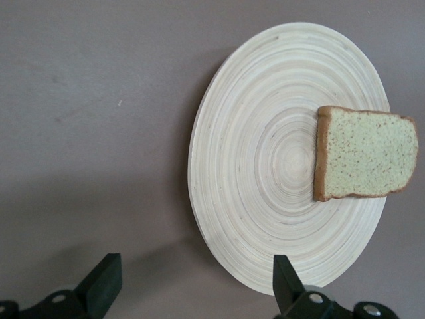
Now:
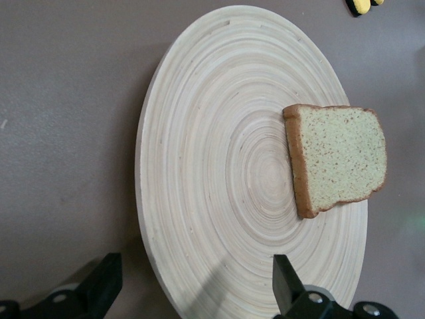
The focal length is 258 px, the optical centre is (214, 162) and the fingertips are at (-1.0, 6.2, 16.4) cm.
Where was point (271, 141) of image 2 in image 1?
[301, 133]
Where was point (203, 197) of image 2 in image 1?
[234, 168]
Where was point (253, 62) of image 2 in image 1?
[296, 67]
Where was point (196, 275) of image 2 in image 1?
[218, 217]
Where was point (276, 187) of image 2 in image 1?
[298, 171]
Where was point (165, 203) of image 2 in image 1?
[205, 167]
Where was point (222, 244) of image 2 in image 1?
[242, 203]
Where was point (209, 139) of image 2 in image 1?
[246, 127]
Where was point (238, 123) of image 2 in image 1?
[274, 116]
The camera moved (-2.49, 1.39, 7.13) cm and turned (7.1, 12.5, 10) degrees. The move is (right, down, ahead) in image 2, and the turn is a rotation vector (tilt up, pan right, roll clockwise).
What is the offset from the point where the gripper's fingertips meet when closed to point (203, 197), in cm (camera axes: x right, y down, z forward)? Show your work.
In image 1: (234, 168)
Lens distortion: small
With the camera's turn undone = (234, 168) rotated by (-7.1, -12.5, -10) degrees = (181, 202)
Shift in x = 181 - 203 = -22 px
Pixels from centre = 181 - 214 = -33 px
Depth = (focal length * move right - pixels from centre * move ahead) / shift = (258 * (-2.49) - (-33) * 7.13) / (-22) = (-642.42 - (-235.29)) / (-22) = -407.13 / (-22) = 18.5 cm
Right of the camera = (x - centre x) * depth / focal length = (203 - 214) * 18.5 / 258 = -0.8 cm
Down from the camera = (y - centre y) * depth / focal length = (197 - 162) * 18.5 / 258 = 2.5 cm
Offset = (right, down, depth) - fingertips = (-0.8, 2.5, 18.5) - (-1.0, 6.2, 16.4) = (0.2, -3.7, 2.1) cm
Would closing now pinch that exact spot? no
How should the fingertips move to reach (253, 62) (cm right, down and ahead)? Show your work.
In image 1: (296, 67)
Lens distortion: small
With the camera's turn undone = (296, 67) rotated by (-7.1, -12.5, -10) degrees = (222, 98)
Shift in y = 98 - 62 = 36 px
Pixels from centre = 98 - 162 = -64 px
Depth = (focal length * move down - pixels from centre * move ahead) / shift = (258 * 1.39 - (-64) * 7.13) / 36 = (358.62 - (-456.32)) / 36 = 814.94 / 36 = 22.6 cm
Right of the camera = (x - centre x) * depth / focal length = (253 - 214) * 22.6 / 258 = 3.4 cm
Down from the camera = (y - centre y) * depth / focal length = (62 - 162) * 22.6 / 258 = -8.8 cm
Offset = (right, down, depth) - fingertips = (3.4, -8.8, 22.6) - (-1.0, 6.2, 16.4) = (4.4, -15.0, 6.2) cm
Would closing now pinch that exact spot? no
